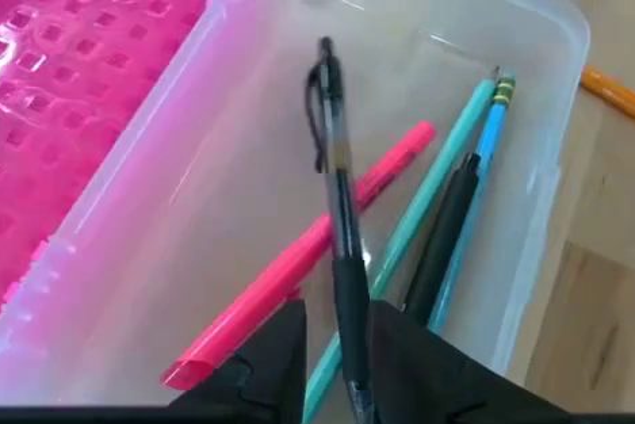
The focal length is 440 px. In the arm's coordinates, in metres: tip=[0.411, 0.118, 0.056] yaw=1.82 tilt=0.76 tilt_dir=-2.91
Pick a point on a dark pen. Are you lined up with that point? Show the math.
Dark pen: at (339, 232)
Spot straight below the gripper: (331, 350)
Error right in the picture ≈ 0.004 m
Error up in the picture ≈ 0.039 m
Picture right, in the arm's axes = (cos(yaw), sin(yaw)) = (cos(1.82), sin(1.82)) = (-0.247, 0.969)
Picture up, in the arm's axes = (-sin(yaw), cos(yaw)) = (-0.969, -0.247)
Move = error right * picture right + error up * picture up = 0.004 * (-0.247, 0.969) + 0.039 * (-0.969, -0.247) = (-0.039, -0.006) m
Goal = tip + move = (0.411, 0.118) + (-0.039, -0.006) = (0.372, 0.112) m
Distance to move = sqrt((-0.039)^2 + (-0.006)^2) = 0.039 m
Lined up (within 0.02 m)? 0.039 >= 0.02, so no
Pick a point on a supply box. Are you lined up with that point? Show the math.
Supply box: at (271, 176)
Spot straight below the gripper: (331, 350)
Error right in the picture ≈ -0.022 m
Error up in the picture ≈ 0.069 m
Picture right, in the arm's axes = (cos(yaw), sin(yaw)) = (cos(1.82), sin(1.82)) = (-0.247, 0.969)
Picture up, in the arm's axes = (-sin(yaw), cos(yaw)) = (-0.969, -0.247)
Move = error right * picture right + error up * picture up = -0.022 * (-0.247, 0.969) + 0.069 * (-0.969, -0.247) = (-0.061, -0.038) m
Goal = tip + move = (0.411, 0.118) + (-0.061, -0.038) = (0.350, 0.080) m
Distance to move = sqrt((-0.061)^2 + (-0.038)^2) = 0.072 m
Lined up (within 0.02 m)? 0.072 >= 0.02, so no
